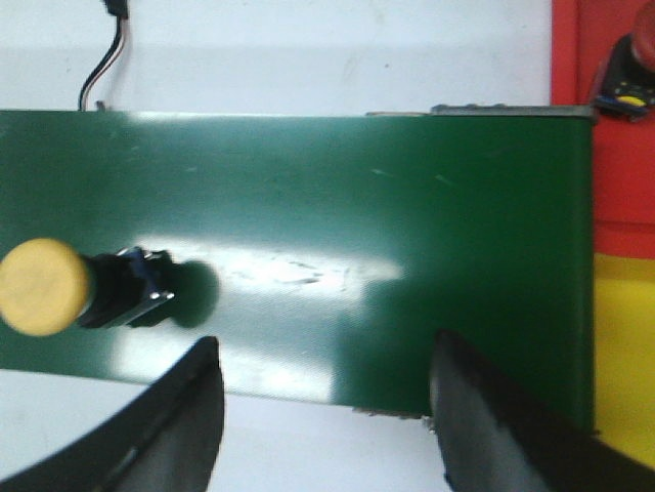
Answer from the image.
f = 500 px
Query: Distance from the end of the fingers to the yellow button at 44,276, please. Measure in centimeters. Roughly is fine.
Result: 12 cm from the fingertips.
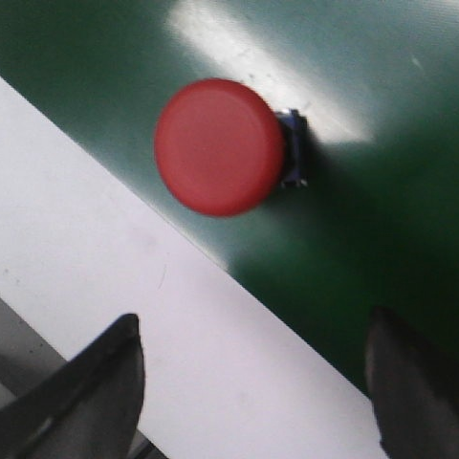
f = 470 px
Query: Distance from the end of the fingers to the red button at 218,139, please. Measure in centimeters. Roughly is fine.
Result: 6 cm from the fingertips.
